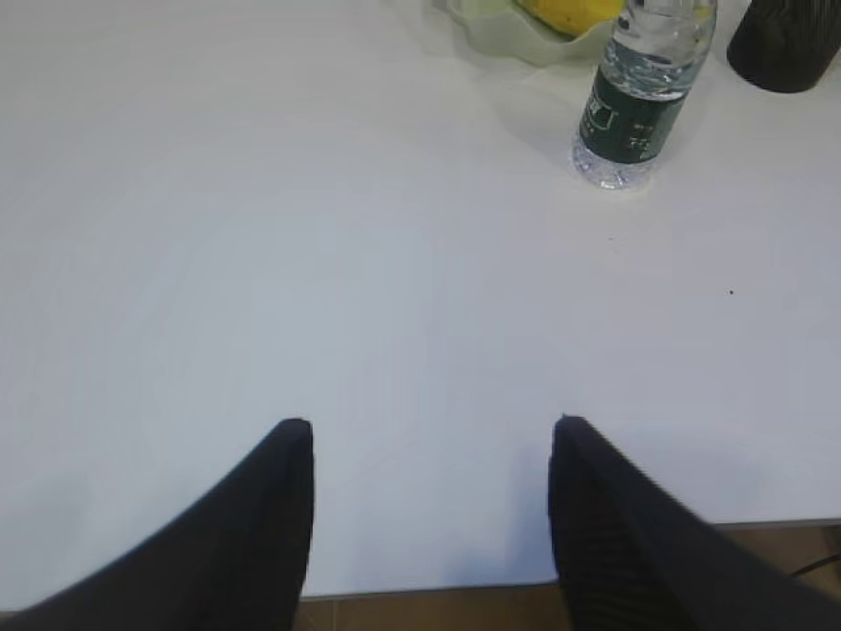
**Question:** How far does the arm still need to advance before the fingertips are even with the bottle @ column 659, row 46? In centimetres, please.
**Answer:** 30.5 centimetres

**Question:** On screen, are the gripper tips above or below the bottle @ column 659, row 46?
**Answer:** Below

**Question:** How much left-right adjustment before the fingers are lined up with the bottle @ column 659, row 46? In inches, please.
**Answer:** Right by 5.3 inches

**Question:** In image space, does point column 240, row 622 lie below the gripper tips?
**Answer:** Yes

